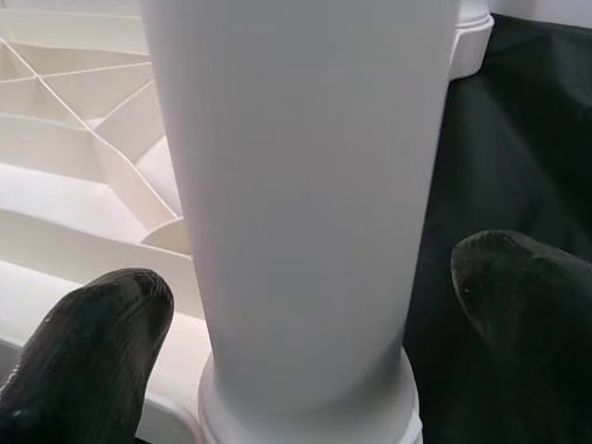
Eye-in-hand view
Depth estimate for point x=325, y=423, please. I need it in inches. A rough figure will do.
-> 3 in
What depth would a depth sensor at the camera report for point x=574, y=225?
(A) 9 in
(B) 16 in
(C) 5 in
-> (A)
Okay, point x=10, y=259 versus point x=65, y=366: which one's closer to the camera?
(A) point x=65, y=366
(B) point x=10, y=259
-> (A)
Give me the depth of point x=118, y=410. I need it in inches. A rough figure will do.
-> 3 in
